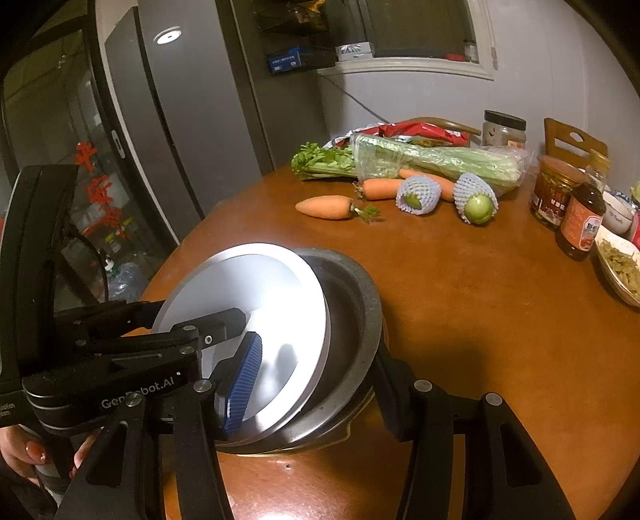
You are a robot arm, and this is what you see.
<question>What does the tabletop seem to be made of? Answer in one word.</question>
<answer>Wood</answer>
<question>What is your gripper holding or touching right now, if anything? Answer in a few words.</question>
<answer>A round, shallow metal bowl</answer>
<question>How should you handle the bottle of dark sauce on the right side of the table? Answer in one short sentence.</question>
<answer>Grip it firmly around the body and keep it upright so it doesn't tip or spill.</answer>
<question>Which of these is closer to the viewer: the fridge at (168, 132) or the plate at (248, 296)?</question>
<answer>The plate.</answer>
